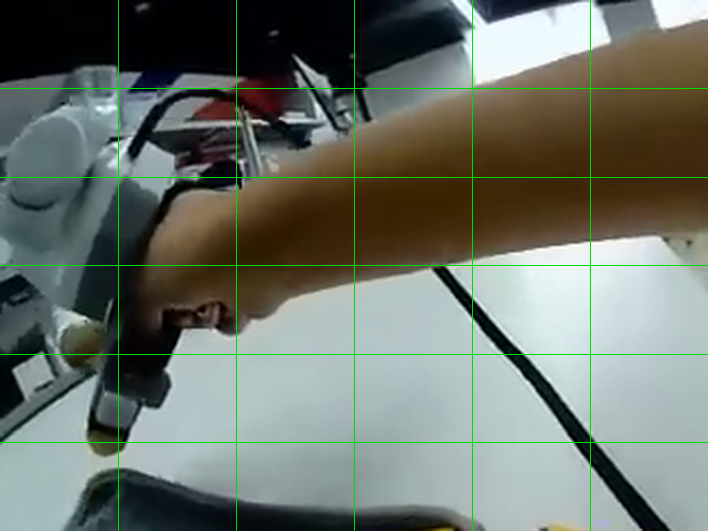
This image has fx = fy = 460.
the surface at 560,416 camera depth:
18 centimeters
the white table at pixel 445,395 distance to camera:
25 centimeters
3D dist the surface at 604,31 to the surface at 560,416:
524 centimeters
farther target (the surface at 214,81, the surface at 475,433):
The surface at 214,81
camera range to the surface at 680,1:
343 centimeters
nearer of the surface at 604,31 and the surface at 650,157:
The surface at 650,157
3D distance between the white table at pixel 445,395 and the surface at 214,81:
437 centimeters
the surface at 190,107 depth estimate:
372 centimeters
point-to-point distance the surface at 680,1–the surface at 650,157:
542 centimeters
